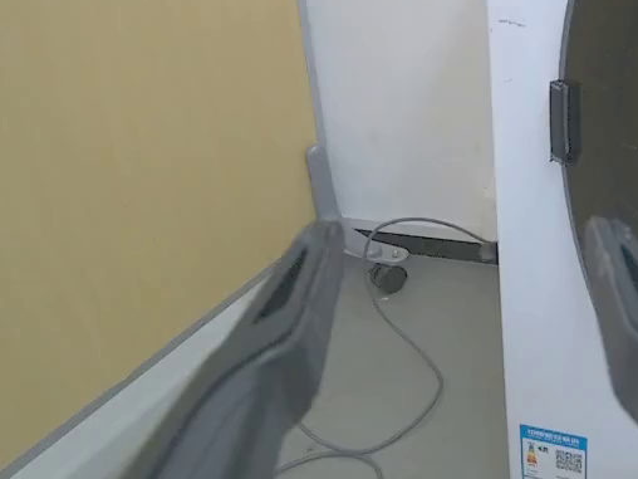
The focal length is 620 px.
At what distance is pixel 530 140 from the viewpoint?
1.475 ft

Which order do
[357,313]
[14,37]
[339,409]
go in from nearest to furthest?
[14,37] → [339,409] → [357,313]

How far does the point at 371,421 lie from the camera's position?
880 millimetres

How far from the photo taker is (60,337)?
2.852ft

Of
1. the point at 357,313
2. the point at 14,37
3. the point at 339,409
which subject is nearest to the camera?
the point at 14,37

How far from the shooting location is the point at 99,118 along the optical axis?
842 mm

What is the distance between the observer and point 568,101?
15.34 inches

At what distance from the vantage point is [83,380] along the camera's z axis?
90.6 centimetres

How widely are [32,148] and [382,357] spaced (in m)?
0.555

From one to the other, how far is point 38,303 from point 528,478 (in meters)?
0.605

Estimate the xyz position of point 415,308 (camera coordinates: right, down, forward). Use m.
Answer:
(0.168, 0.123, 1.101)

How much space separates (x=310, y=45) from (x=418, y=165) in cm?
29.5

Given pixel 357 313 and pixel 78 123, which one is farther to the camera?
pixel 357 313

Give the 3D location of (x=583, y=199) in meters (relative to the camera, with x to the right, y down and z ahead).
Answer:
(0.189, -0.028, 0.419)

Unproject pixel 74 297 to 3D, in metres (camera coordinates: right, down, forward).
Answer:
(-0.297, 0.070, 0.871)

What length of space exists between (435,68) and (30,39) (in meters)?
0.596

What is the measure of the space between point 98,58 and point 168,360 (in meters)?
0.450

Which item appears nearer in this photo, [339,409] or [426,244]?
[339,409]

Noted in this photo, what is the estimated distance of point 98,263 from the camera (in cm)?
89.0

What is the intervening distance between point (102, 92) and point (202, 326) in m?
0.405

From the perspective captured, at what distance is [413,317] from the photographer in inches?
42.54

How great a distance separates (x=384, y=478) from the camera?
2.575ft

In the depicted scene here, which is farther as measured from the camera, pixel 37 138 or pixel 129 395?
pixel 129 395
